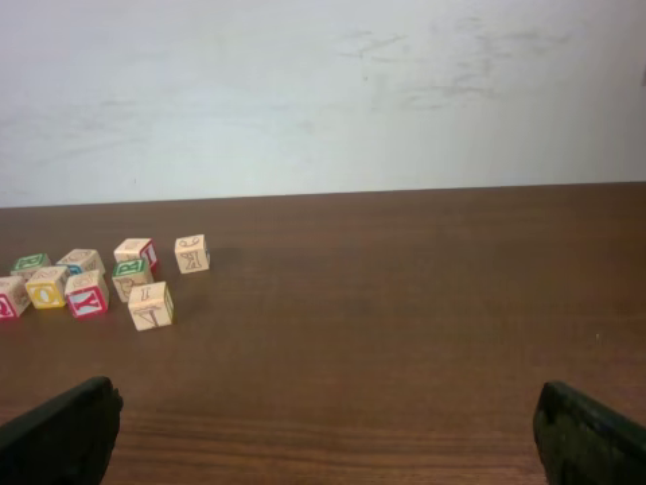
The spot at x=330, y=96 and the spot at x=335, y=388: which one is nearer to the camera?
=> The spot at x=335, y=388.
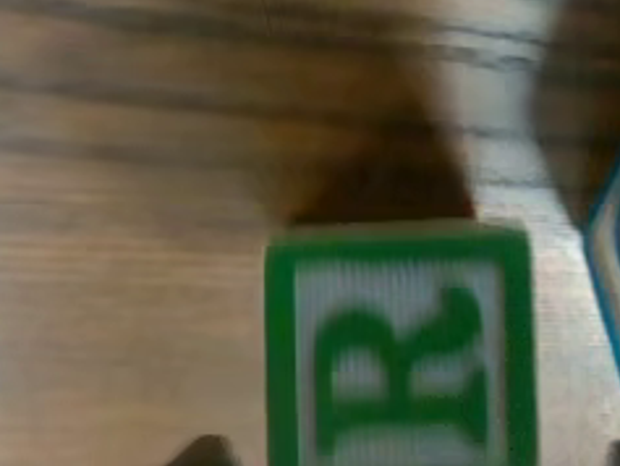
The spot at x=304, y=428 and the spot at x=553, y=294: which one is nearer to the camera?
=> The spot at x=304, y=428.
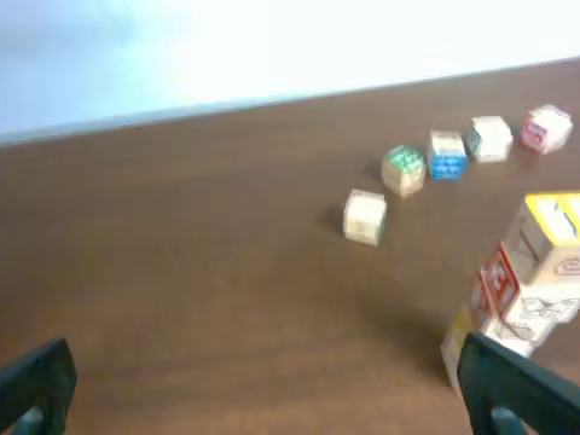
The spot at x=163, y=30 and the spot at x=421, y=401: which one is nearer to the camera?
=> The spot at x=421, y=401.
